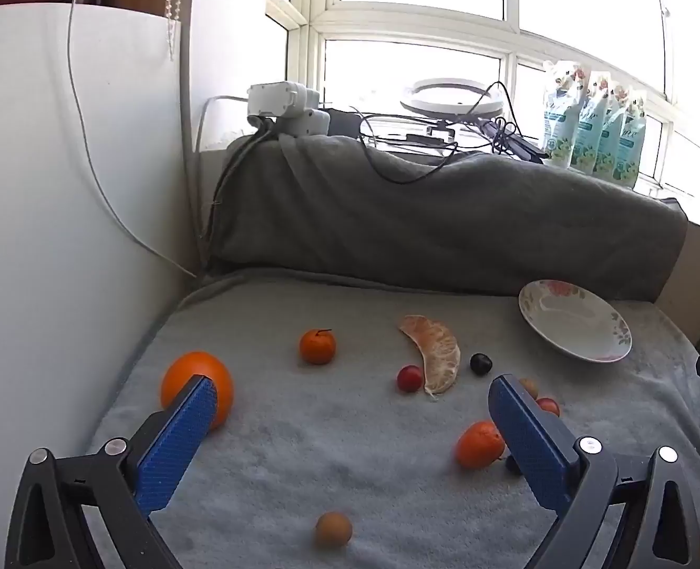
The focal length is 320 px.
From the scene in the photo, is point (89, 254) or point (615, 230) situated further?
point (615, 230)

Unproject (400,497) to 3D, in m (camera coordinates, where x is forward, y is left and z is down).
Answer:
(0.201, -0.037, 0.159)

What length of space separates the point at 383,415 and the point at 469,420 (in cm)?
8.0

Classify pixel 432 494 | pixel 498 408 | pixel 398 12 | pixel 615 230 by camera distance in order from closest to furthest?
pixel 498 408, pixel 432 494, pixel 615 230, pixel 398 12

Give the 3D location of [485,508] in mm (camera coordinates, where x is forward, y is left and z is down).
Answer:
(185, -102, 170)

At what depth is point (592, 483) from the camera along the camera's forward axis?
0.046 meters

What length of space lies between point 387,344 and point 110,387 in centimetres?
31.8

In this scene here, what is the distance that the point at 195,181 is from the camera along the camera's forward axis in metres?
0.412

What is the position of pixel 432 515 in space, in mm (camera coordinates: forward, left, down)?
(186, -60, 168)

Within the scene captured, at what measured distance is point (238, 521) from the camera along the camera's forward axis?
0.175 meters

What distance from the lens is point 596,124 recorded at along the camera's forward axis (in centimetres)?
43.7

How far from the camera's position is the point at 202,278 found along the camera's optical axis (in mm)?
428

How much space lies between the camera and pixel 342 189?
1.256 feet

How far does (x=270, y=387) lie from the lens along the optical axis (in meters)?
0.294

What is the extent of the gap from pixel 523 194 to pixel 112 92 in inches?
19.23

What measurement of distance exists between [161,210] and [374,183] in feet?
0.896

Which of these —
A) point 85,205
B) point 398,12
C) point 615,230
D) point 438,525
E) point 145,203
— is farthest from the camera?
point 398,12

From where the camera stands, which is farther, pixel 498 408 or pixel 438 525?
pixel 438 525

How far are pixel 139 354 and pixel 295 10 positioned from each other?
96.6 centimetres

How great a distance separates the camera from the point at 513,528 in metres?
0.166

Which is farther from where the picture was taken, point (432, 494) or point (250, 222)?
point (250, 222)

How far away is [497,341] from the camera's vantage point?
359 millimetres

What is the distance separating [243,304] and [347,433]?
0.228m
